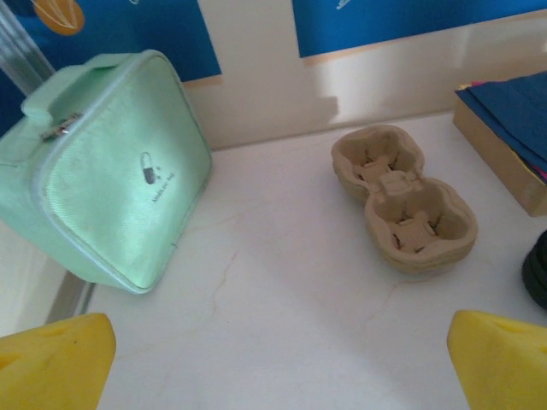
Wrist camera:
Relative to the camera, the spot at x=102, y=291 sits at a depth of 18.4 inches.
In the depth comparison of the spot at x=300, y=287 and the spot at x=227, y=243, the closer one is the spot at x=300, y=287.
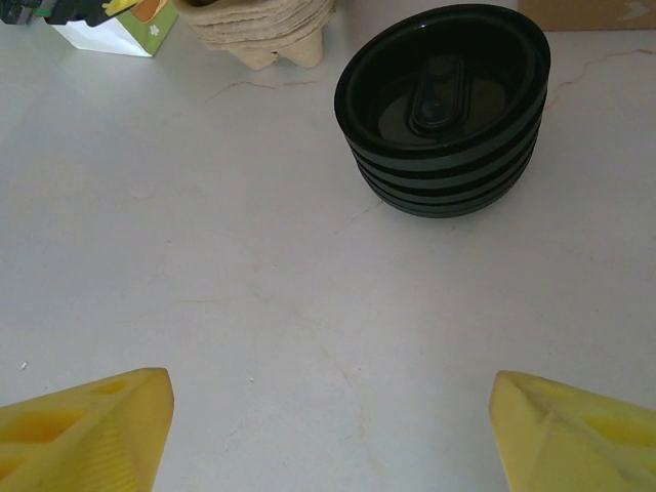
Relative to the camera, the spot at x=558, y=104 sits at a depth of 8.6 inches.
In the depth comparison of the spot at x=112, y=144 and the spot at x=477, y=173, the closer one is the spot at x=477, y=173.
